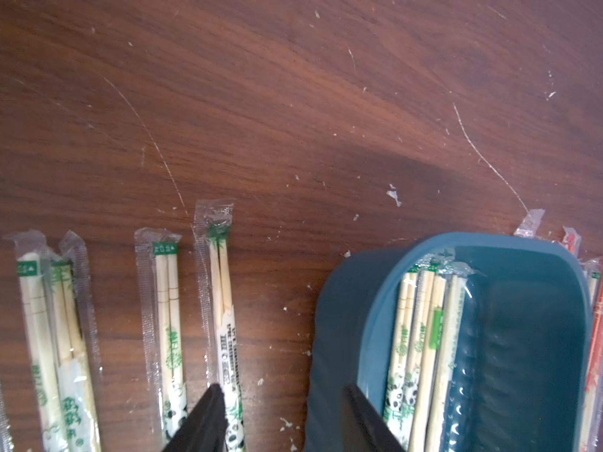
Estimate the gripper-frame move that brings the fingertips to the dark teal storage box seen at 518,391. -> Right by 6.5 in / down by 3.0 in / forward by 2.0 in
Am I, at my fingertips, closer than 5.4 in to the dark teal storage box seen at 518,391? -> Nope
